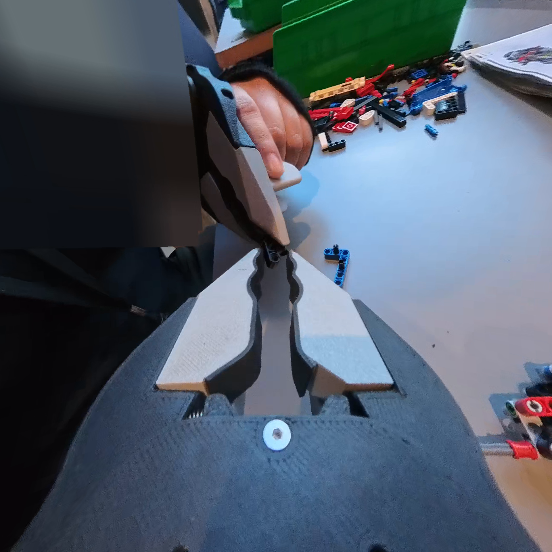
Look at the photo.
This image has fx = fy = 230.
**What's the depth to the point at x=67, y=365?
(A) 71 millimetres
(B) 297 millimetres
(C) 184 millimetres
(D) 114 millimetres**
C

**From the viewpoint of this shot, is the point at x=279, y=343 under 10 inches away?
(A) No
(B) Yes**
B

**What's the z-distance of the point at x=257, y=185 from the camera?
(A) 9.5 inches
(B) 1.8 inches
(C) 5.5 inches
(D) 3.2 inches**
C

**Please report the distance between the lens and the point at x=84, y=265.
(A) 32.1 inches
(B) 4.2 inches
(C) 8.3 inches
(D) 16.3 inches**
C

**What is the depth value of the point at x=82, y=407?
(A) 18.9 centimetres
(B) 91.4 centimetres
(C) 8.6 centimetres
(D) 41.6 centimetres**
A

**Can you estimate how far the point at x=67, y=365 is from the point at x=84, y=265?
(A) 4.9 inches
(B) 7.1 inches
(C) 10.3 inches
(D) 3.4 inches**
D

